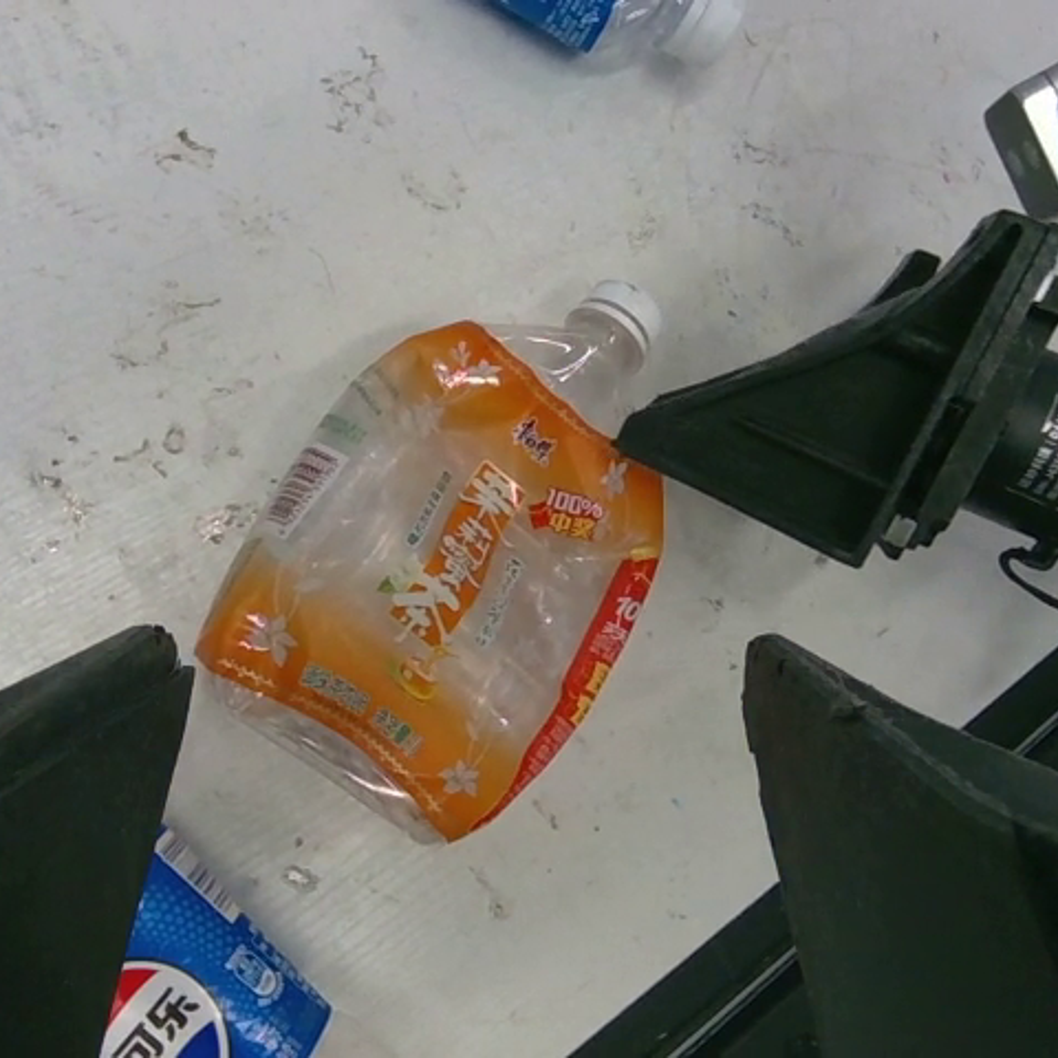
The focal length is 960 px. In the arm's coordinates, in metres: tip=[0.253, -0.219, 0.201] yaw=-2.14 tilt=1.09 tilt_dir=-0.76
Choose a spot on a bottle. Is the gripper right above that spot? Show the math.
Bottle: pixel (428, 605)
Spot straight below the gripper: (323, 674)
Offset right in the picture ≈ 0.030 m
Offset up in the picture ≈ 0.022 m
Picture right, in the arm's axes = (cos(yaw), sin(yaw)) = (cos(-2.14), sin(-2.14)) = (-0.539, -0.842)
Picture up, in the arm's axes = (-sin(yaw), cos(yaw)) = (0.842, -0.539)
Move = offset right · picture right + offset up · picture up = 0.030 · (-0.539, -0.842) + 0.022 · (0.842, -0.539) = (0.002, -0.037) m
Target = tip + move = (0.253, -0.219) + (0.002, -0.037) = (0.255, -0.256) m
Length of the move = √(0.002² + (-0.037)²) = 0.037 m
Lined up (within 0.02 m)? 0.037 ≥ 0.02, so no
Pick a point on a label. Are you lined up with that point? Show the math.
Label: pixel (212, 1001)
Spot straight below the gripper: (323, 674)
Offset right in the picture ≈ -0.024 m
Offset up in the picture ≈ -0.089 m
Picture right, in the arm's axes = (cos(yaw), sin(yaw)) = (cos(-2.14), sin(-2.14)) = (-0.539, -0.842)
Picture up, in the arm's axes = (-sin(yaw), cos(yaw)) = (0.842, -0.539)
Move = offset right · picture right + offset up · picture up = -0.024 · (-0.539, -0.842) + (-0.089) · (0.842, -0.539) = (-0.062, 0.068) m
Target = tip + move = (0.253, -0.219) + (-0.062, 0.068) = (0.191, -0.151) m
Length of the move = √((-0.062)² + 0.068²) = 0.092 m
Lined up (within 0.02 m)? 0.092 ≥ 0.02, so no
